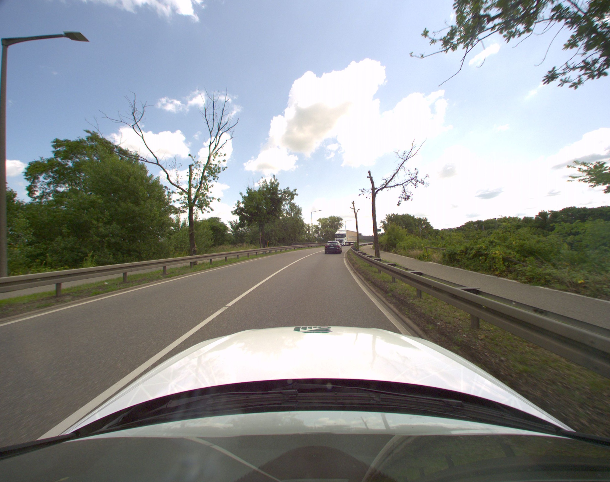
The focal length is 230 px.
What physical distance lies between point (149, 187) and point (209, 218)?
57.9ft

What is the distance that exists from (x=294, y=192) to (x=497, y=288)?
2204cm

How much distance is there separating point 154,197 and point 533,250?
65.4 feet

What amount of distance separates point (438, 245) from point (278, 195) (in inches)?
703

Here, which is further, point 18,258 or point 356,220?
point 356,220

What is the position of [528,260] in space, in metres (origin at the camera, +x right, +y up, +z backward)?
(7.30, -0.67, -7.59)

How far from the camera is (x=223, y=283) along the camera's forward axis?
26.7 ft

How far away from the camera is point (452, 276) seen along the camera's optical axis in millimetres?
8195

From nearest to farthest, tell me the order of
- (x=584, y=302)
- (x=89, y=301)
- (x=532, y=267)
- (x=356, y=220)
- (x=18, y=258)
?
(x=584, y=302) < (x=89, y=301) < (x=532, y=267) < (x=18, y=258) < (x=356, y=220)

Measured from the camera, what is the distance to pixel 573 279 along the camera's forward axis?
5304 millimetres

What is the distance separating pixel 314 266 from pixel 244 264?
466cm

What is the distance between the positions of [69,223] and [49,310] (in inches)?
488

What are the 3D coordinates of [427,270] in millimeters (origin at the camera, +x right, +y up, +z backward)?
(5101, -1312, -9861)

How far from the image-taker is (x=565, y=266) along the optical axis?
6.43 meters

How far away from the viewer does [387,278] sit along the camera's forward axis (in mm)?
7984

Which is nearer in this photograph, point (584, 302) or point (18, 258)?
point (584, 302)

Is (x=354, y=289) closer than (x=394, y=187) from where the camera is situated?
Yes

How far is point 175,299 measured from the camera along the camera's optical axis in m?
6.02

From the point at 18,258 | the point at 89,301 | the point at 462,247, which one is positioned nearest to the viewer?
the point at 89,301

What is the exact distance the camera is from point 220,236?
34699 millimetres

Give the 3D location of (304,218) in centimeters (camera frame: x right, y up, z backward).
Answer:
(-111, 437, -4885)

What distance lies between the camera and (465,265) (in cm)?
967

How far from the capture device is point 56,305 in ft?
17.5
